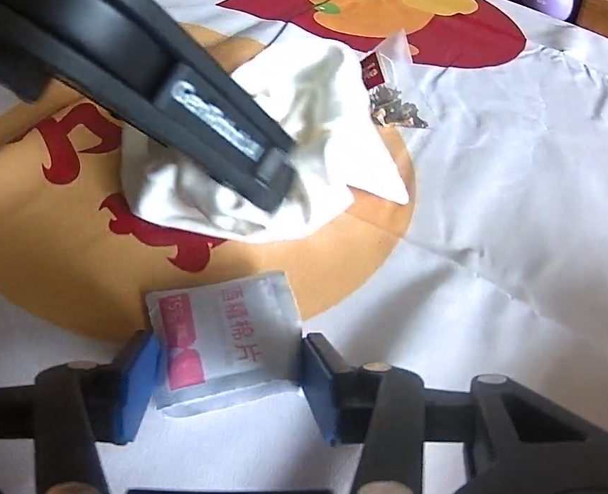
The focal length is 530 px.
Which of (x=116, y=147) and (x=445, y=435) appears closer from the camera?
(x=445, y=435)

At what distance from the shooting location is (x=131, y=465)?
13.2cm

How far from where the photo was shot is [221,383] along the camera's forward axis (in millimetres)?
140

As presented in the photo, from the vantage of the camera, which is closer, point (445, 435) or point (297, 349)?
point (445, 435)

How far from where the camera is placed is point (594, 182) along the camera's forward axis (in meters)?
0.252

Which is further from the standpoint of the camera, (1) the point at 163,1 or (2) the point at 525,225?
(1) the point at 163,1

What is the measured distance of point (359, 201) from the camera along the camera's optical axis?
8.57 inches

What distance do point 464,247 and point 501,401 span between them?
0.121 meters

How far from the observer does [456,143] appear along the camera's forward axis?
10.12 inches

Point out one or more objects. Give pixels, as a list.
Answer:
- cloth (327, 107)

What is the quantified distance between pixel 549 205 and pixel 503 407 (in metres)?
0.171

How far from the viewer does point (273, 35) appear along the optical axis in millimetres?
315

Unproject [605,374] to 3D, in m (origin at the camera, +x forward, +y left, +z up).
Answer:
(0.170, -0.113, -0.048)

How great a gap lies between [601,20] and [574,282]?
1.347 meters

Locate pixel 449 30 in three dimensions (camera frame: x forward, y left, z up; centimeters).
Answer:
(35.8, -11.2, 15.6)

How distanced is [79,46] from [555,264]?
19.9 cm

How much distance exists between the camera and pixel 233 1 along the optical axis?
13.93 inches

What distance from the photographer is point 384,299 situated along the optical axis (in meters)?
0.180
